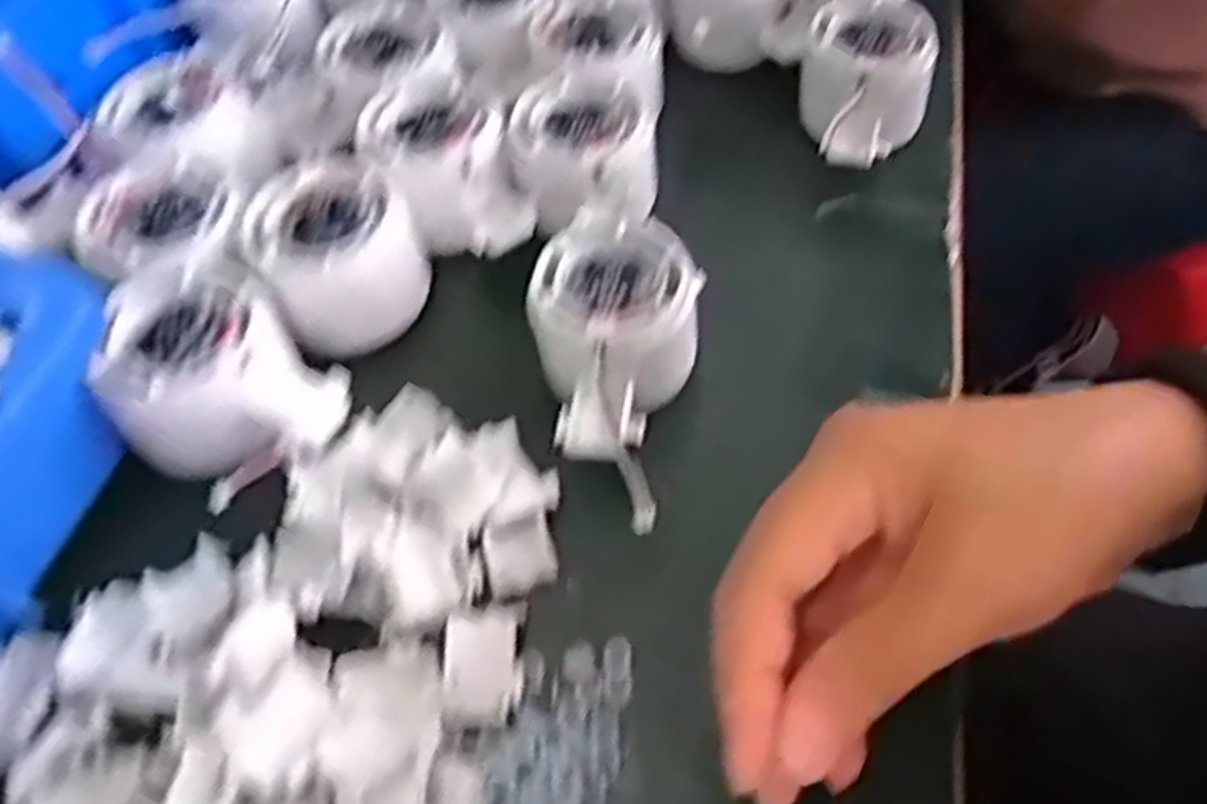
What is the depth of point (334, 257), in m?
0.356
